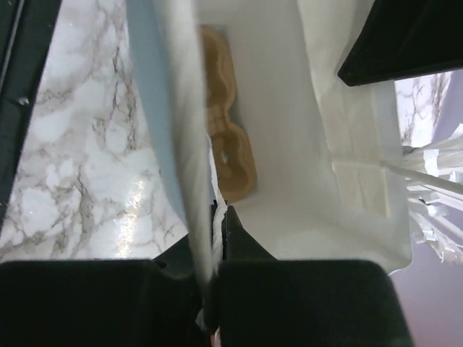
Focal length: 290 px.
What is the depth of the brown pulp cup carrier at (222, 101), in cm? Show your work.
True size ≈ 18.6 cm
Edge pixels: (208, 27), (241, 199)
Size in pixels = √((241 − 208)² + (199 − 27)²) = 175 px
Depth = focal length × true size / size in pixels = 290 × 18.6 / 175 = 30.8 cm
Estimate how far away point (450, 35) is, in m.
0.120
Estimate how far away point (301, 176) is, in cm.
25.4
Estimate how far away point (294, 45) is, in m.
0.213
